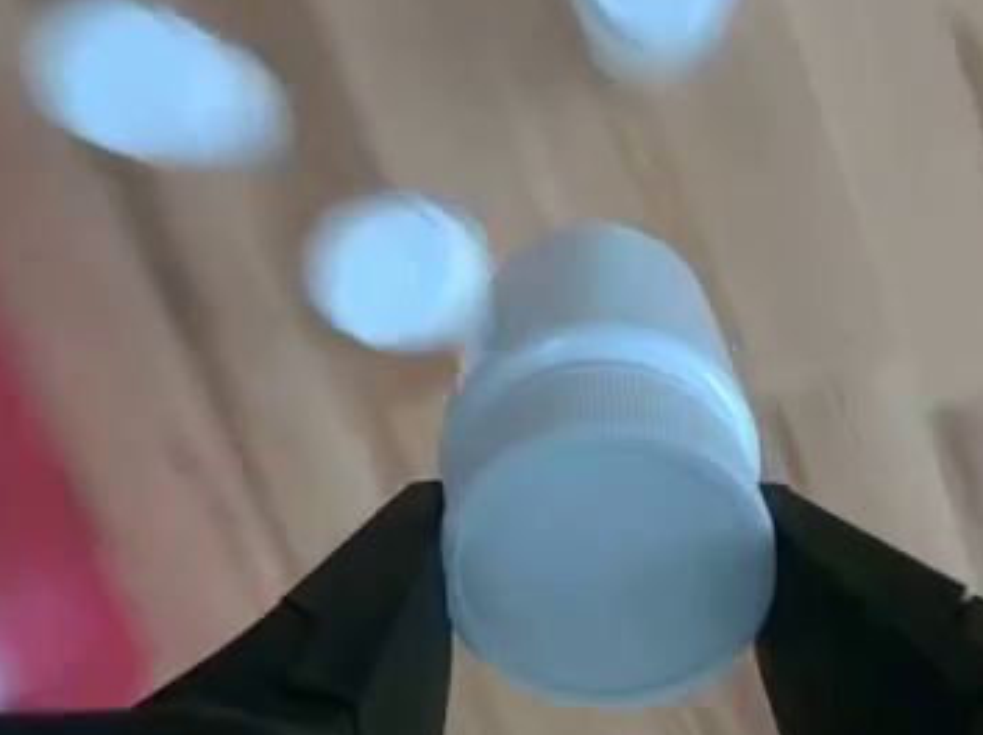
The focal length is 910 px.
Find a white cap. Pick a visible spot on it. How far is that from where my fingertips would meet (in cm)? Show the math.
Where the fingertips would meet: at (608, 517), depth ≈ 10.9 cm
White cap: at (160, 93), depth ≈ 22.6 cm
Ahead = object depth - fingertip depth = 22.6 - 10.9 = 11.7 cm
Right of the fingertips ≈ -10.1 cm
Down from the fingertips ≈ -8.6 cm
Total distance = √(ahead² + right² + down²) = √(11.7² + (-10.1)² + (-8.6)²) = 17.7 cm
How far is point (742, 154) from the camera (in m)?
0.287
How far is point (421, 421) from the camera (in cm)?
30.7
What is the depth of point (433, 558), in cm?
8.7
